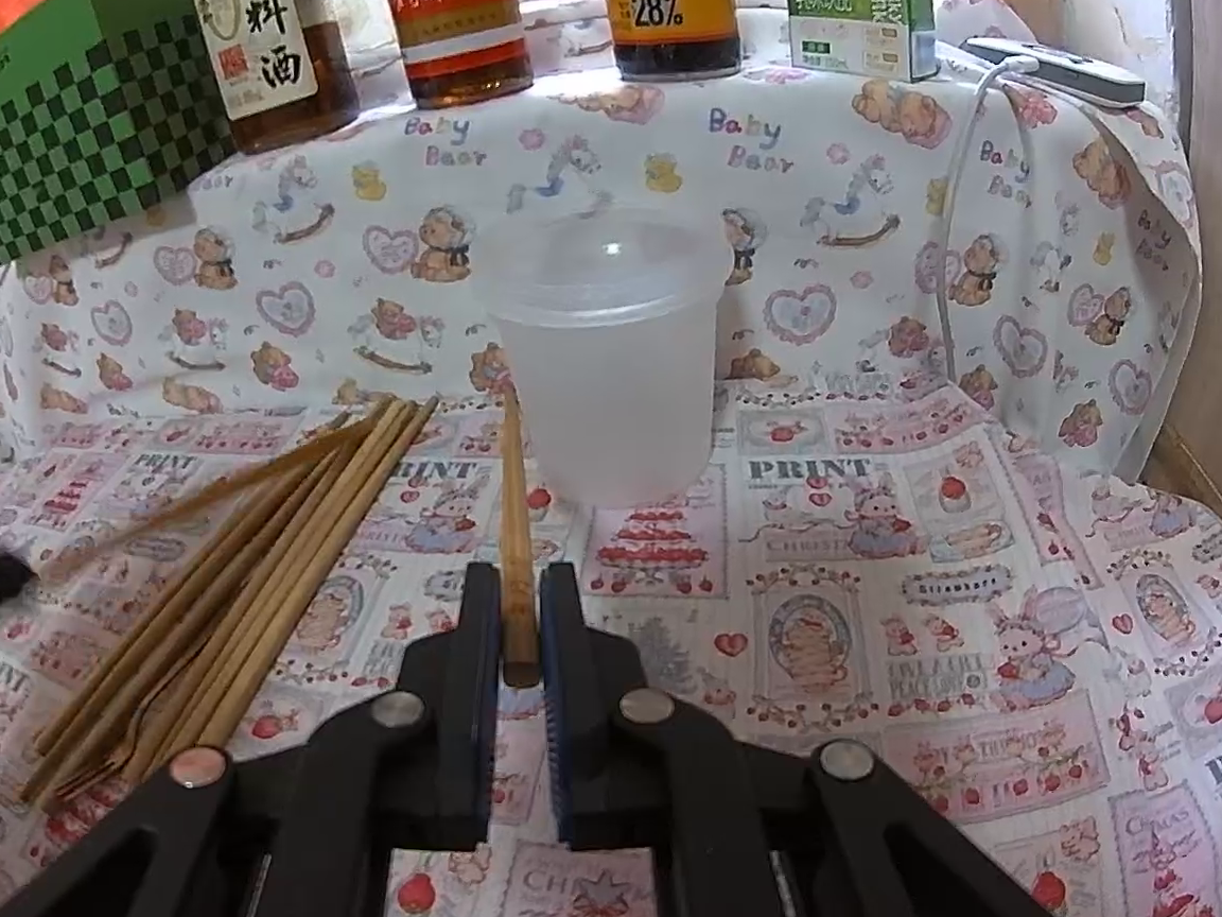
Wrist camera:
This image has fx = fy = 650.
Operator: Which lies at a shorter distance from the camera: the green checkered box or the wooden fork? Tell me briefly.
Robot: The wooden fork.
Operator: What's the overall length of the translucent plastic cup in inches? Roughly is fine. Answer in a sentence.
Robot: I make the translucent plastic cup about 5 in.
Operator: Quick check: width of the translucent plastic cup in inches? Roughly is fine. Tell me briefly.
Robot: 3 in, roughly.
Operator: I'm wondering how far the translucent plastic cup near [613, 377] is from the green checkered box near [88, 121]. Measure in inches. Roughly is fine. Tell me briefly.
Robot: Approximately 11 in.
